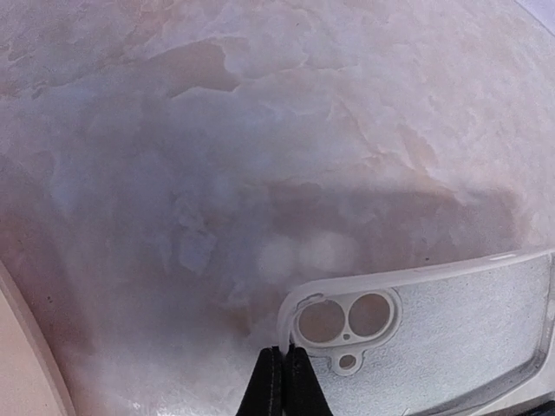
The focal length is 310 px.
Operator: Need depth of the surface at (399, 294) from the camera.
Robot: 4.0 in
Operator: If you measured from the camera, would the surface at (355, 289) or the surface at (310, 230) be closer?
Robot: The surface at (355, 289)
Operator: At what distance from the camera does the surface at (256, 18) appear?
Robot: 5.1 in
